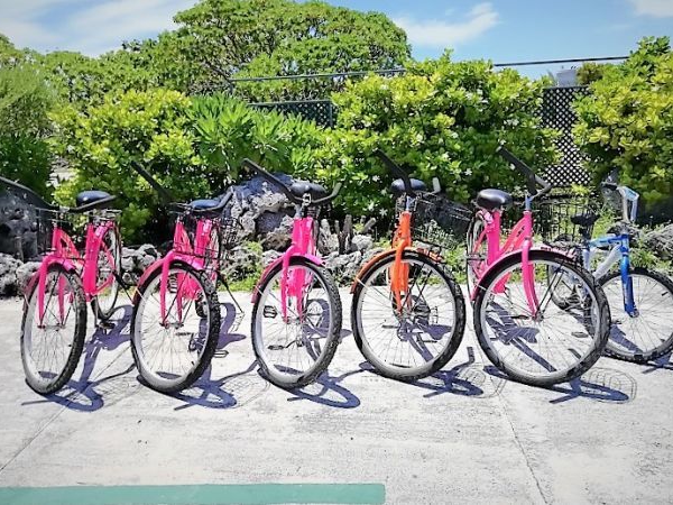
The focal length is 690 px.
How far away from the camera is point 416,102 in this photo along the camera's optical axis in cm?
709

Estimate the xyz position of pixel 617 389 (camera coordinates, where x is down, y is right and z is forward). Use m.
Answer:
(0.75, 1.53, 3.72)

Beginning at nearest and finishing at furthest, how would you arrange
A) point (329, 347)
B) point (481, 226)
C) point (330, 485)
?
1. point (330, 485)
2. point (329, 347)
3. point (481, 226)

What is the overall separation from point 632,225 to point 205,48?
15906mm

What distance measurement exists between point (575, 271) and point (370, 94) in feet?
13.5

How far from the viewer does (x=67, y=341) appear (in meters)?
4.61

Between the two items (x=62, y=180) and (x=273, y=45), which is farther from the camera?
(x=273, y=45)

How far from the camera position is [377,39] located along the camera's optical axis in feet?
60.3

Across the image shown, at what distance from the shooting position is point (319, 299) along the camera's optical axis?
417 cm

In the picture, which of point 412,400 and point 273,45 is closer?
point 412,400

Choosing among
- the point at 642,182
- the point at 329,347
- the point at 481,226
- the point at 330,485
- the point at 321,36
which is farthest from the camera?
the point at 321,36

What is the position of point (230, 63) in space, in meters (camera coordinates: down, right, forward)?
(-5.13, -2.88, 18.67)

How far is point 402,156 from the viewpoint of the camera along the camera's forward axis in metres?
7.04

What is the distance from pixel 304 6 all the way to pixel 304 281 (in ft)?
52.4

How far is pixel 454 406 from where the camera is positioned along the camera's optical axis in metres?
3.60

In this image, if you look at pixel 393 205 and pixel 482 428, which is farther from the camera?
pixel 393 205

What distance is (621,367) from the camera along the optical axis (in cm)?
403

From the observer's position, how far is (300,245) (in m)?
3.94

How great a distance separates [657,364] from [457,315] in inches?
51.2

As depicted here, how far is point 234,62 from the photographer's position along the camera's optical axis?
18716 millimetres

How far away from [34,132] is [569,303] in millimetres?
6697

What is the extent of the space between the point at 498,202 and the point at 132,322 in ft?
7.32

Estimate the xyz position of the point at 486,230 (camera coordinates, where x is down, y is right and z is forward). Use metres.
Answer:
(-0.14, 0.99, 4.54)
